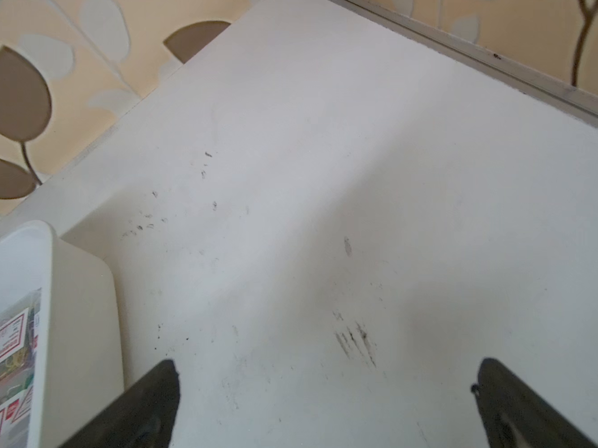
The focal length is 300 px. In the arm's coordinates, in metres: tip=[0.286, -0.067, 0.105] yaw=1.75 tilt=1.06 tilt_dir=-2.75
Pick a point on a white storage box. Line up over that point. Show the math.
White storage box: pixel (29, 261)
Going straight down, the gripper lands at: (386, 393)
Error right in the image ≈ -0.321 m
Error up in the image ≈ 0.102 m
Image right, in the arm's axes = (cos(yaw), sin(yaw)) = (cos(1.75), sin(1.75)) = (-0.178, 0.984)
Image up, in the arm's axes = (-sin(yaw), cos(yaw)) = (-0.984, -0.178)
Move = error right × image right + error up × image up = -0.321 × (-0.178, 0.984) + 0.102 × (-0.984, -0.178) = (-0.043, -0.334) m
Target = tip + move = (0.286, -0.067) + (-0.043, -0.334) = (0.243, -0.401) m
Distance to move = √((-0.043)² + (-0.334)²) = 0.337 m
Lined up before moving (within 0.02 m)? 0.337 ≥ 0.02, so no
